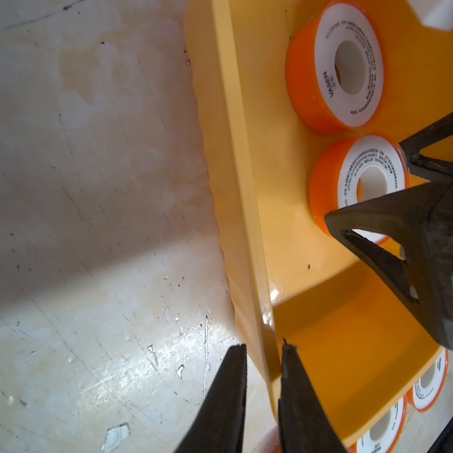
Operator: From the tips of the fingers, how far forward along the approach axis is the storage box seen at column 245, row 196 in inches? Digits only.
Robot: 0.6
Operator: Shift needed to aim at the storage box seen at column 245, row 196, excluding any forward motion in inches? Digits only. Use signs: + is right and up.
Robot: [-0.2, +2.2]
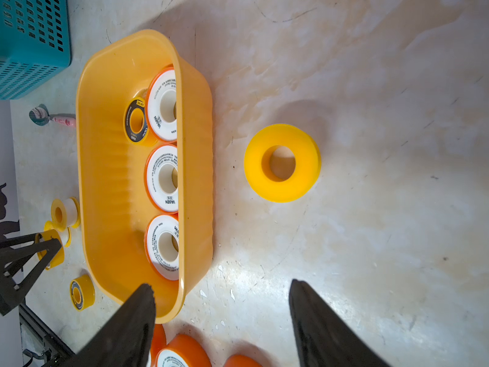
Operator: From the tips of the fingers, how far forward along the approach axis is the lone yellow spool seen at column 282, row 163 in inches? Digits only.
Robot: 4.3
Operator: Shift needed to aim at the lone yellow spool seen at column 282, row 163, excluding any forward motion in inches? Digits only. Positive means right and up.
Robot: [+2.0, +0.6]
